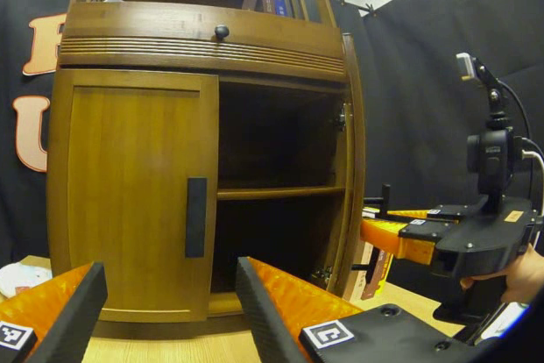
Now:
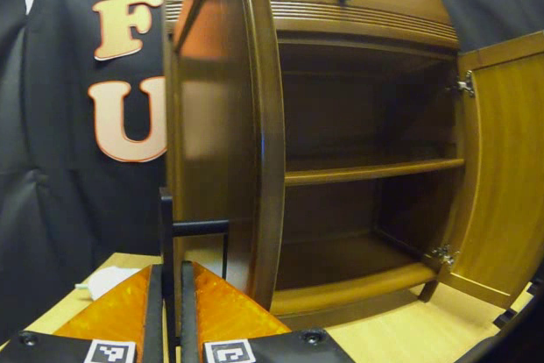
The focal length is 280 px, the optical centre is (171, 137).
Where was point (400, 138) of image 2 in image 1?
[292, 164]
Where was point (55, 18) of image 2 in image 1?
out of view
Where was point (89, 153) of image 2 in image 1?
[9, 161]
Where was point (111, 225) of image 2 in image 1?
[26, 229]
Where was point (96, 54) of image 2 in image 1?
[24, 69]
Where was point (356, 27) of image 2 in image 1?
[229, 63]
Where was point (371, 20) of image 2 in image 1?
[248, 56]
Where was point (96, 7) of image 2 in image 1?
[32, 23]
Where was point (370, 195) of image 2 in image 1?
[264, 215]
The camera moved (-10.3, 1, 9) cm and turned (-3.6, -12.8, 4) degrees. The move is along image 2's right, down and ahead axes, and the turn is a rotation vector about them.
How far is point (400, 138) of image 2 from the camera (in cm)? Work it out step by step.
In image 1: (292, 164)
Lens distortion: too large to triangulate
Estimated depth ≈ 56.2 cm
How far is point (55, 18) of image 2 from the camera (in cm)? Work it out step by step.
In image 1: out of view, so can't triangulate
Estimated depth ≈ 103.1 cm
